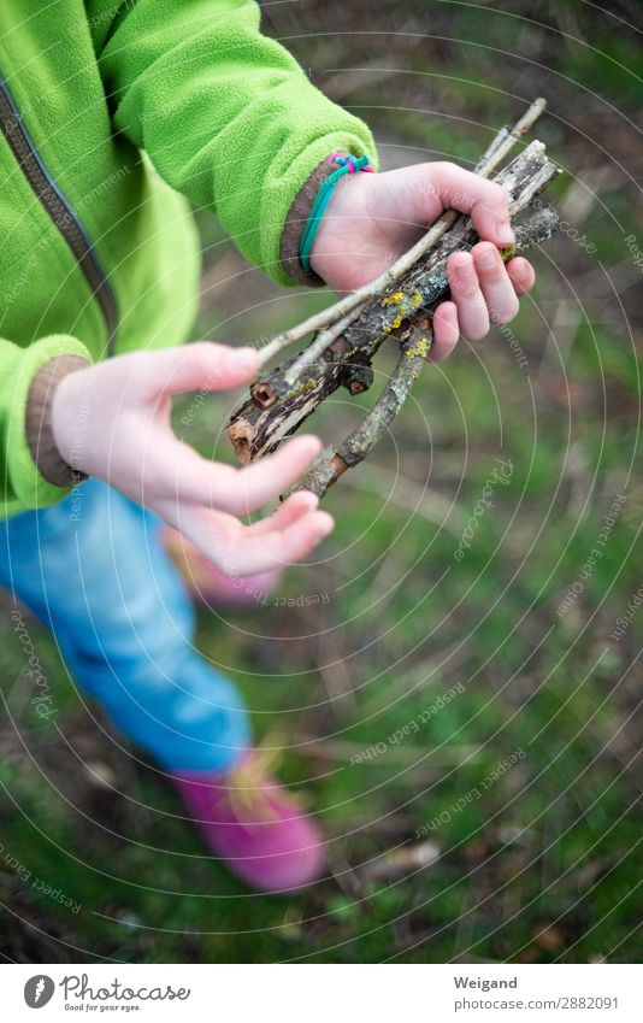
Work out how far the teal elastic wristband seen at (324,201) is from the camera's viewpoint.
Depth: 56.2 centimetres.
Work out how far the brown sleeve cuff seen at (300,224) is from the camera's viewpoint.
Depth: 57.0 centimetres.
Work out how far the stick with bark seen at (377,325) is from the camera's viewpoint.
Depth: 53.1 centimetres.
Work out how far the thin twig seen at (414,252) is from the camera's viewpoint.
Depth: 55.3 centimetres.
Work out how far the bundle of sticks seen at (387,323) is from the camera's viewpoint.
Depth: 53.4 centimetres.
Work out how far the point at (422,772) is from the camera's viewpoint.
Depth: 77.1 centimetres.
